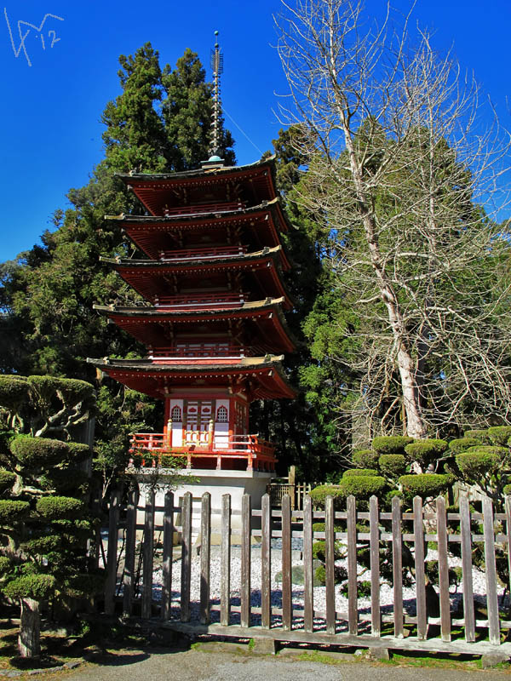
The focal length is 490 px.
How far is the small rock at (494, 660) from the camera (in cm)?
474.2
